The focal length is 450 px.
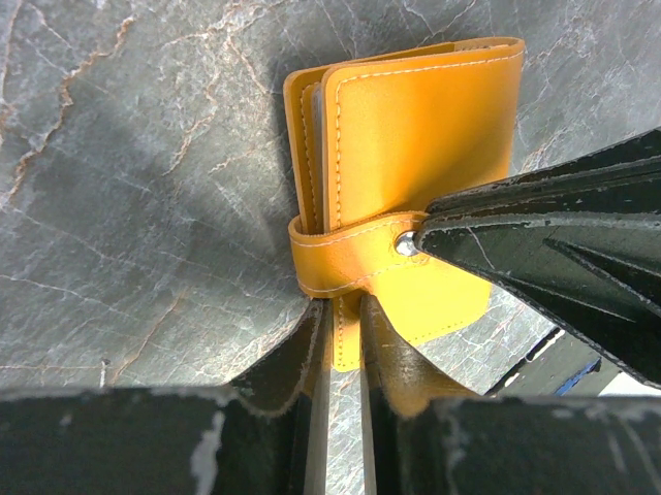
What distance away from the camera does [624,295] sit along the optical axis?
0.108m

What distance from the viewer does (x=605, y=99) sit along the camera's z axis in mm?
186

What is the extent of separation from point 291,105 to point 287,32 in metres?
0.018

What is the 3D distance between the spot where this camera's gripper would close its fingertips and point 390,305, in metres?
0.016

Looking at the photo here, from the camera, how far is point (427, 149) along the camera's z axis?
0.409 feet

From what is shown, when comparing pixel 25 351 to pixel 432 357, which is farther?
pixel 432 357

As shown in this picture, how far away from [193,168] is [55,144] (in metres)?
0.030

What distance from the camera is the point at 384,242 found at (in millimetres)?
130

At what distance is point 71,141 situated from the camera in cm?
10.1

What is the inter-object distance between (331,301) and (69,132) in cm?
7.9

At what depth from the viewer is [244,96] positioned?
0.375ft

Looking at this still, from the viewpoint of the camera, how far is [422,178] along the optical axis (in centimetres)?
13.0

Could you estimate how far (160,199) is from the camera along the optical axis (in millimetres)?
115

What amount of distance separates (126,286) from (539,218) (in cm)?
10.7

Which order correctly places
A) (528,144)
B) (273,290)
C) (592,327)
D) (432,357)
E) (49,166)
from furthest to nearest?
(432,357), (528,144), (273,290), (592,327), (49,166)

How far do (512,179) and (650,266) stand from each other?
39 millimetres

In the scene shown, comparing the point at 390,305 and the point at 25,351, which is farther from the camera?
the point at 390,305

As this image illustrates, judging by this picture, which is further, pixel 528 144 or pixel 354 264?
pixel 528 144

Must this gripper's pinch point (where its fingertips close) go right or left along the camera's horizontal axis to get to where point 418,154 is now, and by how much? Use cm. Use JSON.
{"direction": "right", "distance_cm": 2.0}

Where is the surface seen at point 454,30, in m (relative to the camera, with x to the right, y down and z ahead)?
(0.038, -0.067, 0.135)

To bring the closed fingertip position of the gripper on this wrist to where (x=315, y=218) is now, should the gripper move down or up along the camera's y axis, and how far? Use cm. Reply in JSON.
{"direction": "up", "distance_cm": 2.7}

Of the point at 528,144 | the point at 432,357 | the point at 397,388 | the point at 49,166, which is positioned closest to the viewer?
the point at 397,388

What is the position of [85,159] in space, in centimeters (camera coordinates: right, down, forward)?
(-5.6, -2.0, 10.3)

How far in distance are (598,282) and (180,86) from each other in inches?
4.56

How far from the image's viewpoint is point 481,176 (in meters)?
0.142

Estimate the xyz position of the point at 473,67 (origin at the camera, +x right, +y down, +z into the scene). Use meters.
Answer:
(0.039, -0.049, 0.118)

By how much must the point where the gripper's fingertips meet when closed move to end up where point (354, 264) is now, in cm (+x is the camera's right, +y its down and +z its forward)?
(0.2, -1.4, -1.9)
